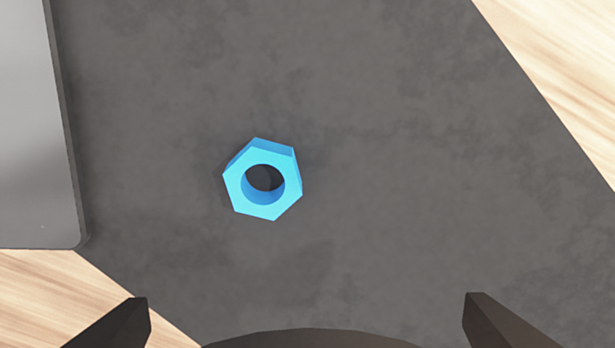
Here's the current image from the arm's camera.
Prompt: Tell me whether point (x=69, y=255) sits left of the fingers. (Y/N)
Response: Y.

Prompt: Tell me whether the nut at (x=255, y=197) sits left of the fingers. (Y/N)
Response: Y.

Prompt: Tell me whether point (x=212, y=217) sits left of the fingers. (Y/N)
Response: Y.

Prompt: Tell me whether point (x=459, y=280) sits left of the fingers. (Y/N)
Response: N.

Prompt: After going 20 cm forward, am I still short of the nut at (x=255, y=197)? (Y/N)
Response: N.

